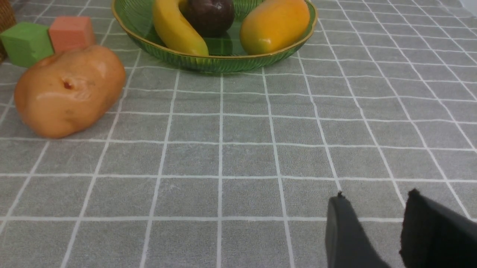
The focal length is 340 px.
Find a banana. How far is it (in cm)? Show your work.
Pixel: (183, 40)
Endpoints: (159, 37), (189, 23)
Span in pixels = √((189 - 159)² + (37 - 23)²) = 33 px
Actual span ≈ 3.9 cm
Distance = focal length × actual span / span in pixels = 340 × 3.9 / 33 = 40.2 cm
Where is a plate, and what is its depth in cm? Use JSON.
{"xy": [227, 60], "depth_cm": 35.4}
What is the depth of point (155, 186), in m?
0.264
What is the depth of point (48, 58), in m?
0.286
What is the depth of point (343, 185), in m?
0.280
